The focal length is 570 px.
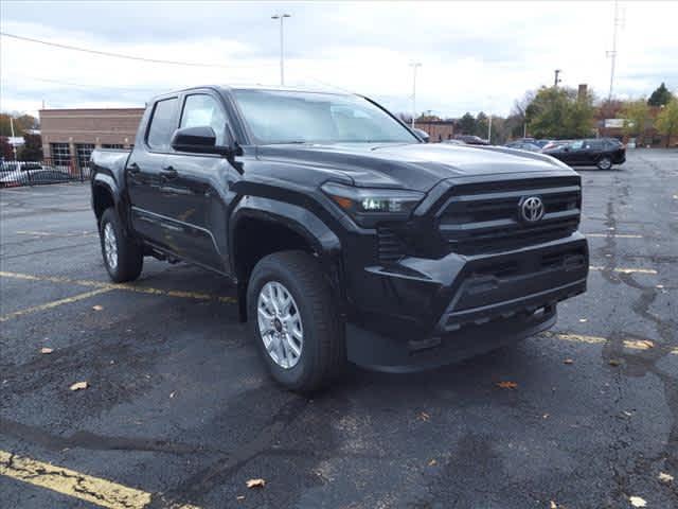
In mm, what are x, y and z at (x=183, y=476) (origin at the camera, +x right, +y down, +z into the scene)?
(-778, 1113, 2840)

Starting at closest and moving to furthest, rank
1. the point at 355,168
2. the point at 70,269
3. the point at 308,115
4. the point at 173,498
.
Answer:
the point at 173,498 → the point at 355,168 → the point at 308,115 → the point at 70,269

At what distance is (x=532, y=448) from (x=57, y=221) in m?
12.7

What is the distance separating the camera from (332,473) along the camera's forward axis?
2.85 metres

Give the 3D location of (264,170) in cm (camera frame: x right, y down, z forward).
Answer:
(-48, -55, 367)

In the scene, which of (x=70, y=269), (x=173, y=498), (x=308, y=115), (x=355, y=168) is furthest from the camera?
(x=70, y=269)

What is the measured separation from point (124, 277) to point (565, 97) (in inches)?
2838

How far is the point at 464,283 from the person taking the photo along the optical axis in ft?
9.70

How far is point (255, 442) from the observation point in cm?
314

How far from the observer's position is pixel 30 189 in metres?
23.5

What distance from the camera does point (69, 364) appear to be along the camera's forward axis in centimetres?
435

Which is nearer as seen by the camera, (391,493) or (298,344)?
(391,493)

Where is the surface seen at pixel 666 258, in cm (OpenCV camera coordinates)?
(433, 5, 749)

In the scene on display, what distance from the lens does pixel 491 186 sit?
10.4ft

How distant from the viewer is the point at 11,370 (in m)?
4.25

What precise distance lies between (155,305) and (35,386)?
6.08ft

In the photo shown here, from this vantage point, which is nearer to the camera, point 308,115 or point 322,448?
point 322,448

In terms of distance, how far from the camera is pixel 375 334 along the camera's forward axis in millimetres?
3154

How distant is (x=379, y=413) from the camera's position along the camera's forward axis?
3.45 metres

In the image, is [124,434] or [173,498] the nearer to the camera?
[173,498]

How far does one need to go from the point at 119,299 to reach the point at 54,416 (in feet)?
8.59

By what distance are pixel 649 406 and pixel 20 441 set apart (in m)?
3.70

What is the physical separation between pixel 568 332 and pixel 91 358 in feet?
12.7
